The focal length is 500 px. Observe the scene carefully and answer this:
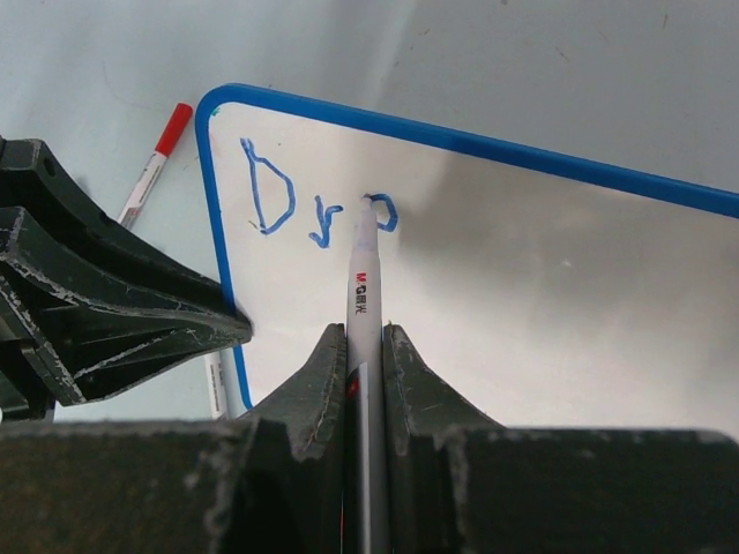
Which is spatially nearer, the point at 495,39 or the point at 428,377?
the point at 428,377

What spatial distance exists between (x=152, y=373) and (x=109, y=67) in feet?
0.983

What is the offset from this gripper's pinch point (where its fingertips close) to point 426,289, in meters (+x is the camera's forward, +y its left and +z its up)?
(0.052, -0.023, 0.013)

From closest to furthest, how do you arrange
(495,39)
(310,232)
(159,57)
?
(310,232) < (495,39) < (159,57)

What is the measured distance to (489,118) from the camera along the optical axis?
1.113 ft

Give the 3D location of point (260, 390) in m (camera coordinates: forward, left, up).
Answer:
(0.287, 0.063, -0.066)

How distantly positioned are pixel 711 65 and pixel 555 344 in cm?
24.9

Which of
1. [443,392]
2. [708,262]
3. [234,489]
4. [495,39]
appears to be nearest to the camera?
[234,489]

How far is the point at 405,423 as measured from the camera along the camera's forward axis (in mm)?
77

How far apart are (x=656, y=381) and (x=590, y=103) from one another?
208 mm

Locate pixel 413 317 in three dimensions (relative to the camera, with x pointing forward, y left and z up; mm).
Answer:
(213, -19, -18)

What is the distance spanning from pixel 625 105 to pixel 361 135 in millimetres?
237

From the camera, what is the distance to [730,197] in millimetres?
142

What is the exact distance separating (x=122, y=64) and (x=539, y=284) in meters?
0.389

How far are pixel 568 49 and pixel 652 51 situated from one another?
53mm

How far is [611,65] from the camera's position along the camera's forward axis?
0.329 metres

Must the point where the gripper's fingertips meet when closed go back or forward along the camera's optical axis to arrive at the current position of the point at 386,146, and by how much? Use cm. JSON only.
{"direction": "forward", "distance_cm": 2.0}

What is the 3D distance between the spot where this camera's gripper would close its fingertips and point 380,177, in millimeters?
60

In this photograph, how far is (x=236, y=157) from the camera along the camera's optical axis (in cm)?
19.4

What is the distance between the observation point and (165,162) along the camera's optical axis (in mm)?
381

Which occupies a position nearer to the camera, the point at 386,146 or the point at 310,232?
the point at 386,146

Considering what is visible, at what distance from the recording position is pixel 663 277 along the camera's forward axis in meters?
0.164

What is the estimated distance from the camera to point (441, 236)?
18.3 cm

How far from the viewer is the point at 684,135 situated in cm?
31.2

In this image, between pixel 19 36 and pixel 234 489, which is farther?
pixel 19 36

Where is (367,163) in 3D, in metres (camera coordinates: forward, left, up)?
(0.176, 0.001, 0.040)

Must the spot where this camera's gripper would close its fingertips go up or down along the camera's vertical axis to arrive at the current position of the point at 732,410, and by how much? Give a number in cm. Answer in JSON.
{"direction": "down", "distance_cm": 3.5}
